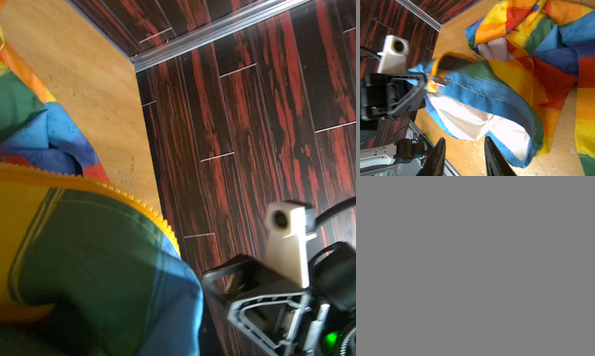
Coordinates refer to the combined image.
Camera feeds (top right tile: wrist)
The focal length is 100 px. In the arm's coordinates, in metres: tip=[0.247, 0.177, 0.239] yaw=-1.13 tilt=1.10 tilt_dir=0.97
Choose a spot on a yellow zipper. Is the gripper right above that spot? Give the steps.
Yellow zipper: pixel (435, 66)
Spot straight below the gripper: (530, 135)
Gap right in the image: about -0.042 m
Gap up in the image: about 0.091 m
Image right, in the arm's axes = (cos(yaw), sin(yaw)) = (cos(-1.13), sin(-1.13)) = (0.427, -0.904)
Image up, in the arm's axes = (-sin(yaw), cos(yaw)) = (0.904, 0.427)
Move = gap right * image right + gap up * image up = -0.042 * (0.427, -0.904) + 0.091 * (0.904, 0.427) = (0.064, 0.077) m
Goal = tip + move = (0.247, 0.177) + (0.064, 0.077) = (0.311, 0.254) m
Length of the move = sqrt(0.064^2 + 0.077^2) = 0.100 m
Lined up (within 0.02 m)? 0.100 >= 0.02, so no
